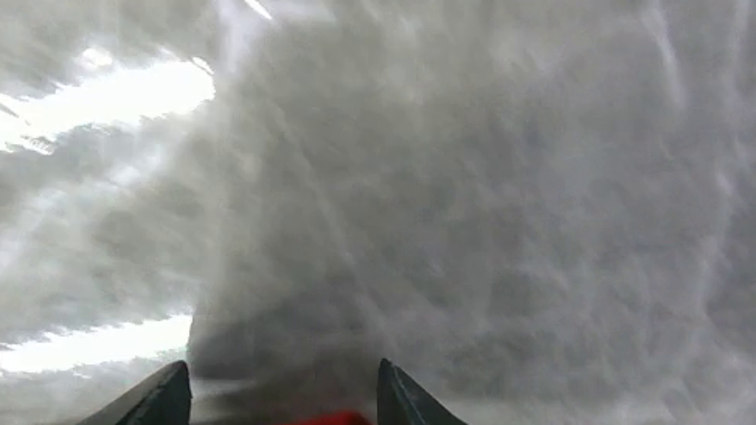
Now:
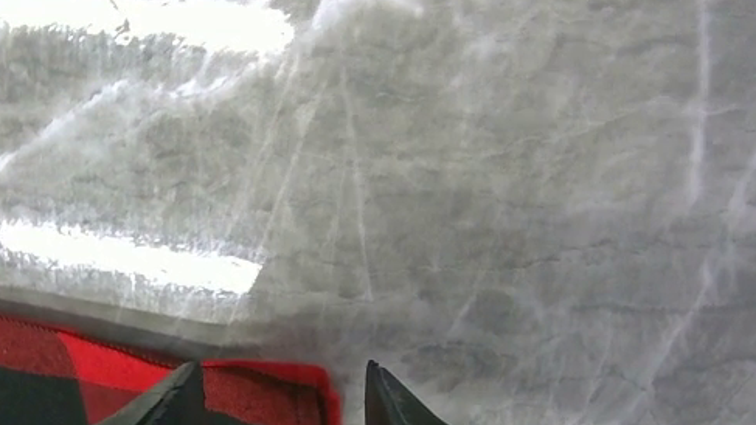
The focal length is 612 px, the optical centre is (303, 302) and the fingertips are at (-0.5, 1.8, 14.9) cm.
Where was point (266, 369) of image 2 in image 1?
out of view
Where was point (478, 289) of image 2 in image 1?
[491, 277]
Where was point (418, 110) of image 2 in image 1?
[364, 116]
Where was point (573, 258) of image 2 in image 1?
[579, 214]
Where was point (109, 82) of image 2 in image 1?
[45, 198]
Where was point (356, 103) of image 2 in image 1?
[298, 131]
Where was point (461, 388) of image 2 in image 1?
[508, 383]
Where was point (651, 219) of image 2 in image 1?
[646, 147]
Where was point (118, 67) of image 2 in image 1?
[49, 180]
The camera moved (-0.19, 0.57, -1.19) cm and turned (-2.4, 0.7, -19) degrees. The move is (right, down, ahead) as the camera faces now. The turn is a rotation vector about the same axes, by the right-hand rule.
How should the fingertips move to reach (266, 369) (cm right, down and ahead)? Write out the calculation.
In image 1: out of view, so can't triangulate
Depth: about 17.0 cm
Right of the camera = (x - centre x) * depth / focal length = (266 - 303) * 17.0 / 612 = -1.0 cm
Down from the camera = (y - centre y) * depth / focal length = (369 - 302) * 17.0 / 612 = 1.9 cm
From the fingertips = (right, down, depth) - fingertips = (-1.0, 1.9, 17.0) - (-0.5, 1.8, 14.9) = (-0.5, 0.1, 2.1) cm
Would closing now pinch that exact spot? maybe
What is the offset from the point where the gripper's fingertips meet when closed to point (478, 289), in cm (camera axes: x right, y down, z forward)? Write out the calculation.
In image 1: (491, 277)
Lens distortion: small
Without the rotation = (491, 277) rotated by (2.4, -0.7, 19) degrees = (485, 313)
Shift in y = 313 - 289 = 24 px
Pixels from centre = 313 - 302 = 11 px
Depth = (focal length * move down - pixels from centre * move ahead) / shift = (612 * 0.57 - 11 * (-1.19)) / 24 = (348.84 - (-13.09)) / 24 = 361.93 / 24 = 15.1 cm
Right of the camera = (x - centre x) * depth / focal length = (478 - 303) * 15.1 / 612 = 4.3 cm
Down from the camera = (y - centre y) * depth / focal length = (289 - 302) * 15.1 / 612 = -0.3 cm
From the fingertips = (right, down, depth) - fingertips = (4.3, -0.3, 15.1) - (-0.5, 1.8, 14.9) = (4.8, -2.1, 0.2) cm
Would closing now pinch that exact spot? no
